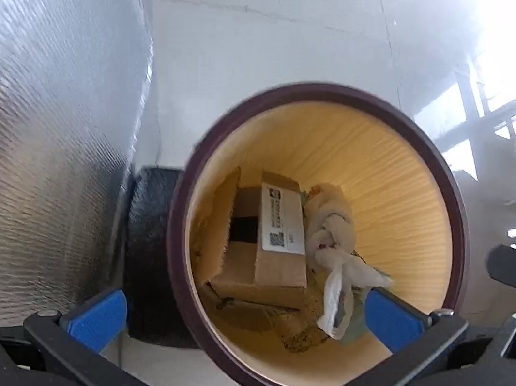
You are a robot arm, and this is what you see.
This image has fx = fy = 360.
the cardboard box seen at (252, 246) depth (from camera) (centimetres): 31.5
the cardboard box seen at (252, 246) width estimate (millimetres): 90
